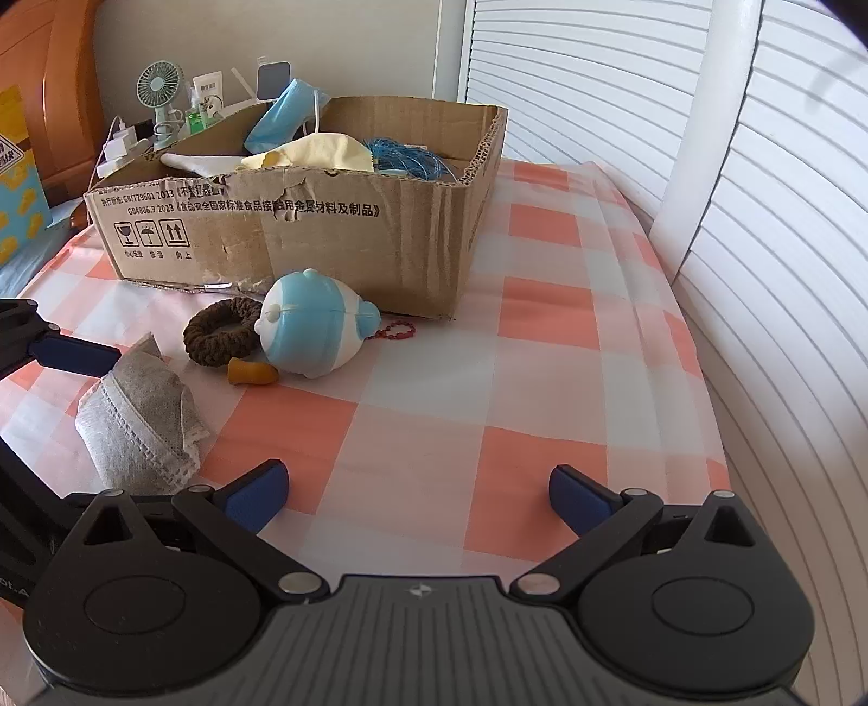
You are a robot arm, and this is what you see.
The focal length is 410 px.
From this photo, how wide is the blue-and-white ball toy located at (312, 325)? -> Approximately 1.8 inches
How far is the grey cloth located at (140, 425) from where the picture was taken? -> Approximately 5.5 inches
